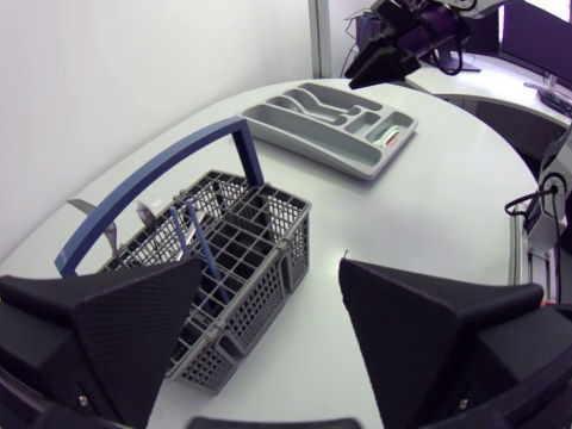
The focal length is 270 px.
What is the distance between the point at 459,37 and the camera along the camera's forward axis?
10.65 inches

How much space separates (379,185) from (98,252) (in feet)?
1.740

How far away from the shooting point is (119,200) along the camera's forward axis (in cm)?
16.1

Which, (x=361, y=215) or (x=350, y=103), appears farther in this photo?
(x=350, y=103)

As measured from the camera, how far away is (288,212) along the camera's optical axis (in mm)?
285

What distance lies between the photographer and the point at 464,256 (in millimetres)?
343

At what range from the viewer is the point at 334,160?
475 mm

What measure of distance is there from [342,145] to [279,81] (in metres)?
0.724

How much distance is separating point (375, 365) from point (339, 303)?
25.7cm

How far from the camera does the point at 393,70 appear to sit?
0.306m

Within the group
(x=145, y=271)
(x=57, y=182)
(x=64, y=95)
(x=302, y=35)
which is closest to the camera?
(x=145, y=271)

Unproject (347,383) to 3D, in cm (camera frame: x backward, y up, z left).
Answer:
(-25.1, -18.6, -6.9)

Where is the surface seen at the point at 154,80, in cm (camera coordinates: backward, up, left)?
(-62.8, 37.4, 37.1)

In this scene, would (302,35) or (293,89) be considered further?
(302,35)

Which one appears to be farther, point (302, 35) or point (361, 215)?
point (302, 35)

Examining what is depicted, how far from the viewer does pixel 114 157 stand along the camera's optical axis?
0.621 meters

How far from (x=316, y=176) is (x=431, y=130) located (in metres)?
0.362

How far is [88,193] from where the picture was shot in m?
0.534

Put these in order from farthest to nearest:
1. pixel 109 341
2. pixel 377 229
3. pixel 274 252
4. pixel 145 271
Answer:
pixel 377 229
pixel 274 252
pixel 145 271
pixel 109 341

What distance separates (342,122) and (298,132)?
106mm

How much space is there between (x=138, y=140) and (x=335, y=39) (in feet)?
3.704

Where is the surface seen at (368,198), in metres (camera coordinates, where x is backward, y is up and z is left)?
(-0.449, 0.026, -0.142)

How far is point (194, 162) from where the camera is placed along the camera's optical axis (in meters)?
0.574
